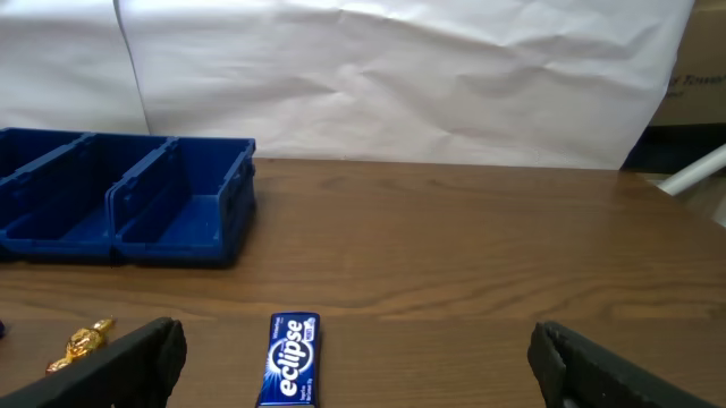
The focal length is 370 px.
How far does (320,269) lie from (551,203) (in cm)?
36.9

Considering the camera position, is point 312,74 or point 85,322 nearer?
point 85,322

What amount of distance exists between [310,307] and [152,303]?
13.9cm

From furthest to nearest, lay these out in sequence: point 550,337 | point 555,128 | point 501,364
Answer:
point 555,128 → point 501,364 → point 550,337

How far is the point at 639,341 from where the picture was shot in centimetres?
32.3

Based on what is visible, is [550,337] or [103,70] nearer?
[550,337]

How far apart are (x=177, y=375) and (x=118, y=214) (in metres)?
0.31

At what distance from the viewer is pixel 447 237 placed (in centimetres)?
45.0

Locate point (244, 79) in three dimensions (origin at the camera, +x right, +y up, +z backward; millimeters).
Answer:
(-168, 185, -536)

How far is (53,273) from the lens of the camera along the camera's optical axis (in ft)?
1.15

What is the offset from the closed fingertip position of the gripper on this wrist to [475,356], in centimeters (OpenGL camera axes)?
(9.3, -9.0, -20.0)

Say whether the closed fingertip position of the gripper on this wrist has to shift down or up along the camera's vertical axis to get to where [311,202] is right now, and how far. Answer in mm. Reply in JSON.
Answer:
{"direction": "up", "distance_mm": 38}

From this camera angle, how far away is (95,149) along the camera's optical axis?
442 millimetres

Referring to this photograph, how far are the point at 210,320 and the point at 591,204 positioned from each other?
537 millimetres

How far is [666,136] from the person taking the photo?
77.2 cm

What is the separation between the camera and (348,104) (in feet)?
1.87

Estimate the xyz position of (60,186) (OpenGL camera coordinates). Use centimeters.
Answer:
(-31.8, 2.3, -39.1)

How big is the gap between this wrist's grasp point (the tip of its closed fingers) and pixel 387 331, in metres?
0.23

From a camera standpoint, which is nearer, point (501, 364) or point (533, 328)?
point (501, 364)

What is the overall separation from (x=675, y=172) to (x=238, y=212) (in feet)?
3.06

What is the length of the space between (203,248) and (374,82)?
1.144 feet

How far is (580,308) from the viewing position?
356 mm

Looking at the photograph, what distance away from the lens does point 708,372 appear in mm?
300

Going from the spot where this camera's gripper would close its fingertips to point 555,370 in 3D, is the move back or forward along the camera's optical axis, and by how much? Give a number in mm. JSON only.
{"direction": "back", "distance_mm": 18}

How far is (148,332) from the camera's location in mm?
79

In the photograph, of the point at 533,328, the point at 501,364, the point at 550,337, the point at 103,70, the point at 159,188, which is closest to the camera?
the point at 550,337

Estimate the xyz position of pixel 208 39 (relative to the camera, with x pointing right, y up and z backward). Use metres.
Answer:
(-0.209, 0.231, -0.505)
